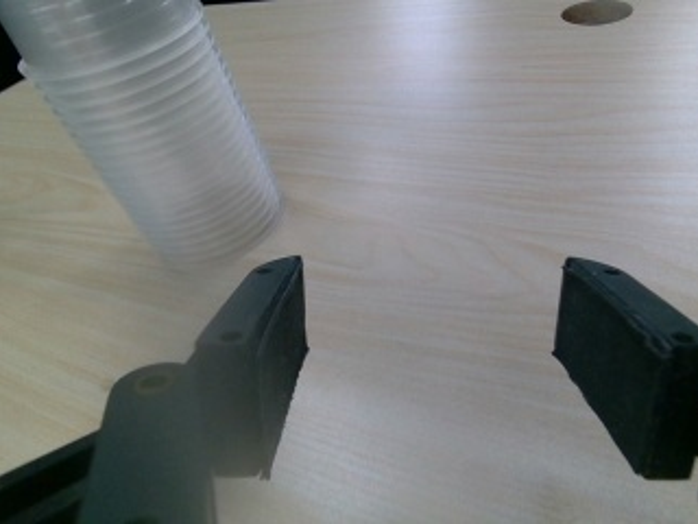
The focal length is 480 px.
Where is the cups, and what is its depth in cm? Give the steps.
Location: (151, 121)
Edges: (77, 143), (230, 75)
Size in pixels = √((230 - 77)² + (143 - 75)²) = 167 px
Physical size ≈ 6.6 cm
Depth = focal length × physical size / size in pixels = 480 × 6.6 / 167 = 19.0 cm
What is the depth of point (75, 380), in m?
0.191
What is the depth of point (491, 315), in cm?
17.6
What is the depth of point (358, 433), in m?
0.153
